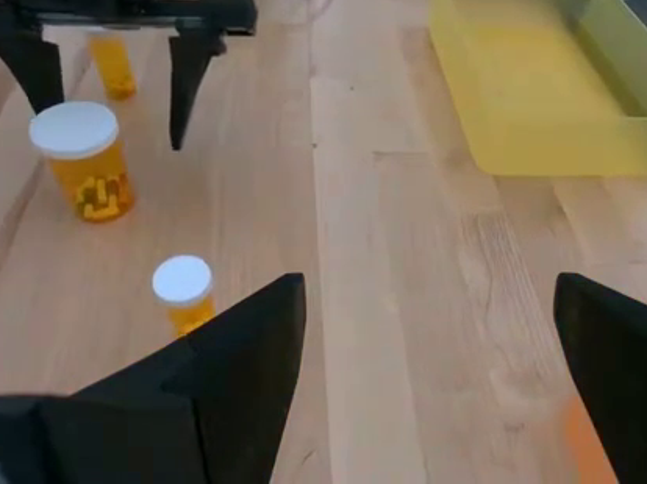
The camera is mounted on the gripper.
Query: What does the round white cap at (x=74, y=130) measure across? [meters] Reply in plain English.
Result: The round white cap at (x=74, y=130) is roughly 0.046 m across.
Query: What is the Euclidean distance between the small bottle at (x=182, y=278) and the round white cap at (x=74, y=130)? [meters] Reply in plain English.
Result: From the small bottle at (x=182, y=278) to the round white cap at (x=74, y=130) it is 0.121 m.
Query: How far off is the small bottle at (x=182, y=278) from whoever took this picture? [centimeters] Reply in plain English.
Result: In this image, the depth of the small bottle at (x=182, y=278) is roughly 23.7 cm.
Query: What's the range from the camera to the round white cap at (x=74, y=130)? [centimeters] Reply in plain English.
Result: The range from the camera to the round white cap at (x=74, y=130) is 28.5 cm.
